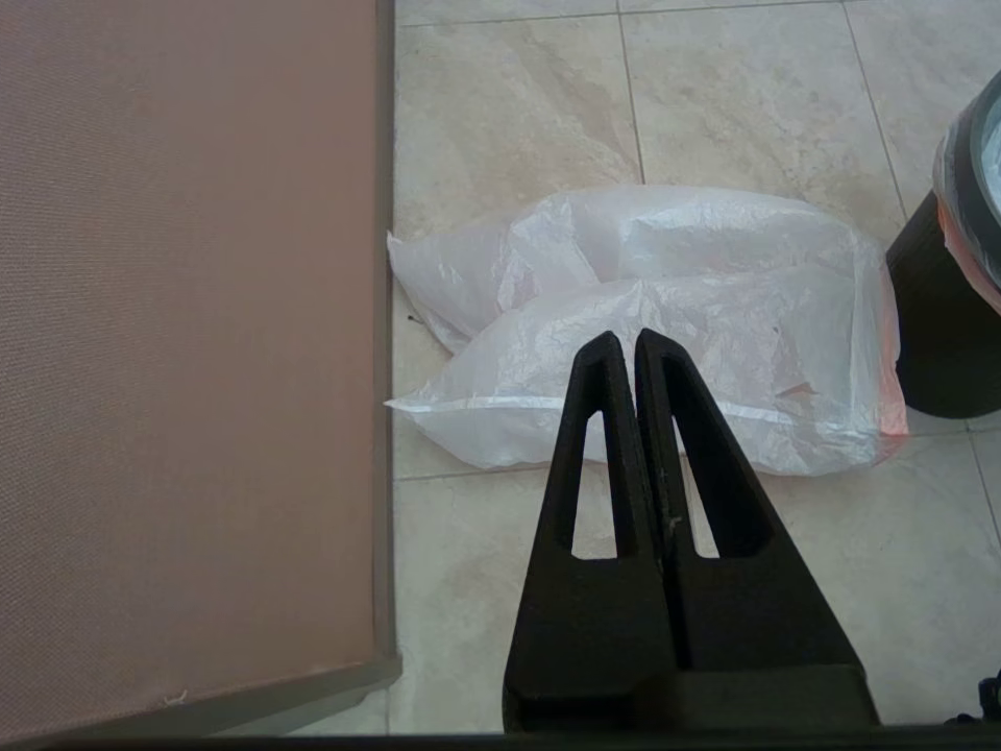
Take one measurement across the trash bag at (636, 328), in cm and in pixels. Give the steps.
Actual size: about 45.7 cm
Opposite edges: (427, 324), (897, 334)
Size in pixels = sqrt((897 - 427)^2 + (334 - 324)^2) = 470 px
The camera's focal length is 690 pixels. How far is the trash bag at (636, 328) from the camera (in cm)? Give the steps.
Depth = focal length * actual size / size in pixels = 690 * 45.7 / 470 = 67.1 cm
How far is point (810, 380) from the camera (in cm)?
59.9
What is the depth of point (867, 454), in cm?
58.1
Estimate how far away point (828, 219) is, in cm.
67.7
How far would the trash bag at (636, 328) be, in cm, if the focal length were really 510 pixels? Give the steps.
Depth = focal length * actual size / size in pixels = 510 * 45.7 / 470 = 49.6 cm
